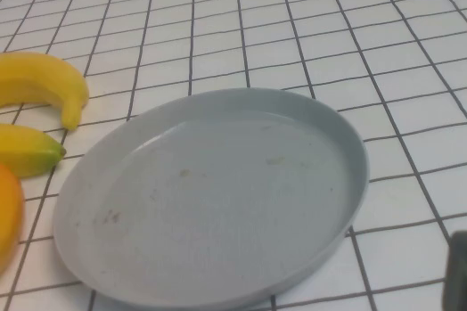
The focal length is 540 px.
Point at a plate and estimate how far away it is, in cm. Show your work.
Position in the image: (218, 197)
Edges: (59, 251), (365, 153)
Size in the image = √((365 - 59)² + (251 - 153)²) = 321 px
Physical size ≈ 18.7 cm
Depth = focal length · physical size / size in the image = 540 · 18.7 / 321 = 31.5 cm
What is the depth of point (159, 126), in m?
0.396
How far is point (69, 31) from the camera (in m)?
0.568
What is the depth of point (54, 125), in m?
0.434
